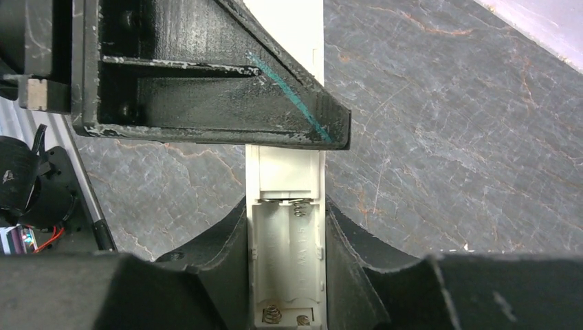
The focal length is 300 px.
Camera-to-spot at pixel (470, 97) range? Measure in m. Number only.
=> 0.447
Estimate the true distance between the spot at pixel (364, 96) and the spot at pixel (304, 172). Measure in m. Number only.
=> 0.378
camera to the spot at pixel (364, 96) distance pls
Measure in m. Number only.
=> 0.460
